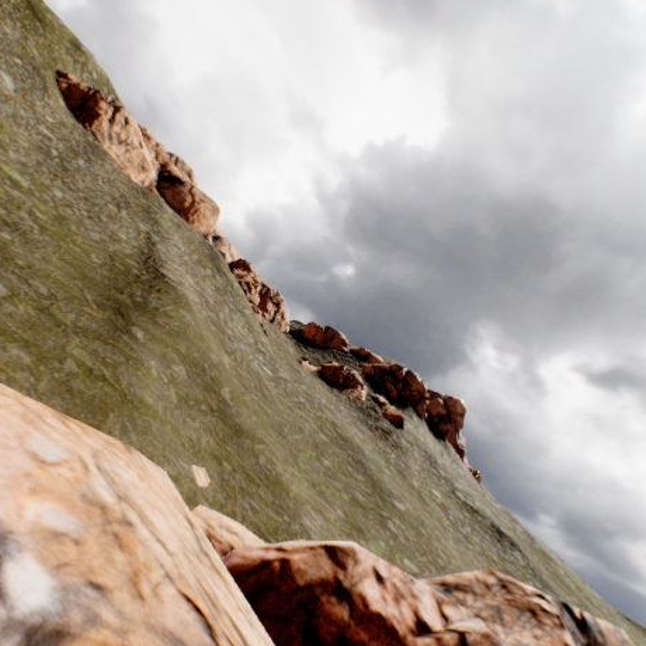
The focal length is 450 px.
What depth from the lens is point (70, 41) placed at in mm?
64292

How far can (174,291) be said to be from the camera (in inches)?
1181

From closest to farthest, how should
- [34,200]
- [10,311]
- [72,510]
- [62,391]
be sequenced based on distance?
[72,510]
[62,391]
[10,311]
[34,200]

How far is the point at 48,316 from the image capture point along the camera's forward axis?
17693mm

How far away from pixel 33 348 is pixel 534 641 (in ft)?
55.3

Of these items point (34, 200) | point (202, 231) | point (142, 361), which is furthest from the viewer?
point (202, 231)

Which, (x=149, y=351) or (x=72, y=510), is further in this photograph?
(x=149, y=351)

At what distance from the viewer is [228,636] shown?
3.83 m

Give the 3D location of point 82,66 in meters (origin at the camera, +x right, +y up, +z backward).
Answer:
(-35.51, 37.83, -63.74)

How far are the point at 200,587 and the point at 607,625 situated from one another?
601 inches

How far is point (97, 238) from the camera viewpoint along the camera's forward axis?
29505mm

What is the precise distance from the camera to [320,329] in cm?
7028

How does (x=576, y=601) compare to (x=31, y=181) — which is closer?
(x=31, y=181)

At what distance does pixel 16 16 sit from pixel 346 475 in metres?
64.9

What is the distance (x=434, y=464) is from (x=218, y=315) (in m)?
30.7

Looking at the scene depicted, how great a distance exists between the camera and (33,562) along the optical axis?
8.91 ft

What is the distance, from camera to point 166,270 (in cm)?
3302

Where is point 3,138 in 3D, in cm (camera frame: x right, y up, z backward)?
(-2167, 1257, -2955)

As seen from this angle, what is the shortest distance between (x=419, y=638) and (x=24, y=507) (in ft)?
30.5

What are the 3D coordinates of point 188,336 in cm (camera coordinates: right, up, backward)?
(-781, -70, -2606)

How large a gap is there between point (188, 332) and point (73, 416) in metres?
12.8

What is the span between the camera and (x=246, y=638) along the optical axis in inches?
174

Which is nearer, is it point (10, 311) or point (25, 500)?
point (25, 500)
